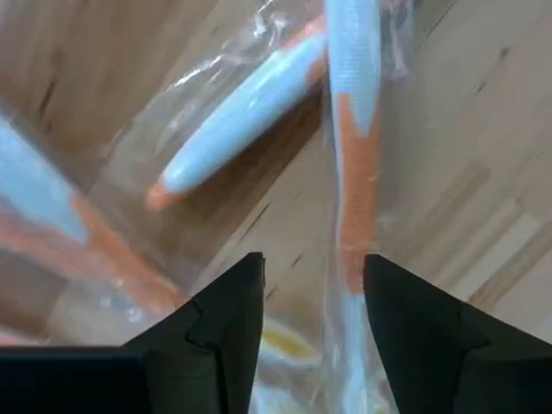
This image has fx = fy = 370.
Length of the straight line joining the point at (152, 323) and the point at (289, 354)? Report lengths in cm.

5.0cm

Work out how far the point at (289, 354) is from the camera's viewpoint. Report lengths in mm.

137mm

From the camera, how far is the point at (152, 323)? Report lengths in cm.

12.5cm

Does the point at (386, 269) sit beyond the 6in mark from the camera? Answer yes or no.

no

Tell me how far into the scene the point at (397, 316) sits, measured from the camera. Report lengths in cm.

8.0cm

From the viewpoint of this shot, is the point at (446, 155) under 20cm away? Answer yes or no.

yes

